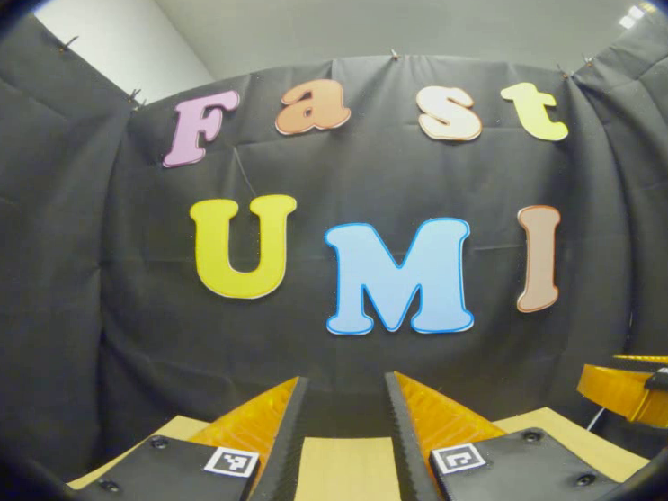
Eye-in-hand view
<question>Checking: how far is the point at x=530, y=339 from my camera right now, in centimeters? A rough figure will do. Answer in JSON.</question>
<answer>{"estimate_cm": 66}</answer>
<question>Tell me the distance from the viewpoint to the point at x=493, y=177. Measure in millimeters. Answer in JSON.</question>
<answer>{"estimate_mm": 684}</answer>
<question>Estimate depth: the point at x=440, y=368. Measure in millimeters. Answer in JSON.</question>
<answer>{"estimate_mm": 679}</answer>
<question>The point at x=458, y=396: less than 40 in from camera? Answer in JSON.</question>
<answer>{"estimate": true}</answer>
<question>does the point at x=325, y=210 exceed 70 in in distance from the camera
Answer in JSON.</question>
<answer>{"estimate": false}</answer>
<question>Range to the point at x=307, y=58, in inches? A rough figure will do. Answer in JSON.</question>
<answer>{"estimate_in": 58}</answer>
